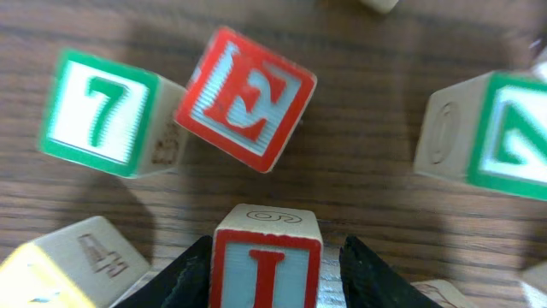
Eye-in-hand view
Set the gripper width for the cube at column 244, row 103: how wide is it? Reply in plain English.
It's about 0.030 m across.
What's the depth to the block at column 268, row 242? Reply in plain English.
Close to 0.074 m.
